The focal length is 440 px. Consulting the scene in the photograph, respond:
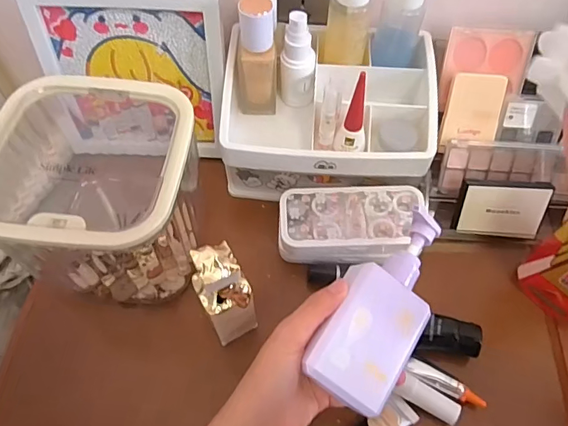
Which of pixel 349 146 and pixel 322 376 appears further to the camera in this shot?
pixel 349 146

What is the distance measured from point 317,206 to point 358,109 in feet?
0.336

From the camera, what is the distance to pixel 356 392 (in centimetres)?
29.2

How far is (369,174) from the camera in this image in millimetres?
419

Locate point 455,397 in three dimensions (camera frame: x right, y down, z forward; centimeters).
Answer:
(13.9, 15.0, 35.9)

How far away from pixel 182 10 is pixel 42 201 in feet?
0.830

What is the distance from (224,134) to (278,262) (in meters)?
0.136

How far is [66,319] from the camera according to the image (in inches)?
15.73

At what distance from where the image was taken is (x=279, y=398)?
0.291m

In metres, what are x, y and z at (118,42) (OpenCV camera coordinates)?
(-0.158, -0.163, 0.421)

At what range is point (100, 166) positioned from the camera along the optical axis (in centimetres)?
45.7

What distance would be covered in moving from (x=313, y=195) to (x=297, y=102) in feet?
0.334

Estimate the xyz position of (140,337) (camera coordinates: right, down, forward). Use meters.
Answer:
(-0.130, 0.113, 0.402)

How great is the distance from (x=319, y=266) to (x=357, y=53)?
0.204 metres

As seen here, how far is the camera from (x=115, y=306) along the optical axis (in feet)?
1.349

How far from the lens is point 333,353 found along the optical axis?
0.962 ft

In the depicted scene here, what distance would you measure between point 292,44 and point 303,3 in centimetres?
6.2

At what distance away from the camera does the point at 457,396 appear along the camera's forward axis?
1.183ft

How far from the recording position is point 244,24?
0.372 m

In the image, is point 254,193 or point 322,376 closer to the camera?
point 322,376

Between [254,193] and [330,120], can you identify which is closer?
[330,120]

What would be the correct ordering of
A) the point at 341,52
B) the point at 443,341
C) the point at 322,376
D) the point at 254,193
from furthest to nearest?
the point at 254,193 > the point at 341,52 > the point at 443,341 > the point at 322,376

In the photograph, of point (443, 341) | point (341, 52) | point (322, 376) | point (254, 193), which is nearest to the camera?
point (322, 376)
